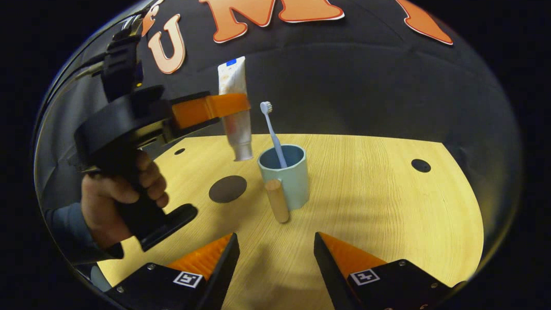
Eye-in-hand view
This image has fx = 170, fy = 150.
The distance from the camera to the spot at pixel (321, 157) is 38.9 centimetres.
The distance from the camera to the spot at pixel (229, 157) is 49.5 centimetres.
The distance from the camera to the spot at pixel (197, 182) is 41.3 centimetres.
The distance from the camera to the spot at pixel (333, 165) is 35.4 centimetres.
